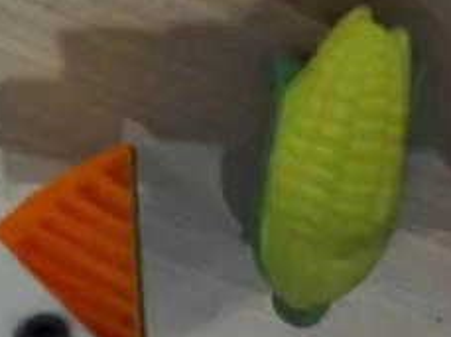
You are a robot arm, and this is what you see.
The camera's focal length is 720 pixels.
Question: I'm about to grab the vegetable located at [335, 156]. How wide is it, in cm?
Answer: 3.2 centimeters

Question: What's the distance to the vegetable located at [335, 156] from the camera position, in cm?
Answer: 17.1 centimeters

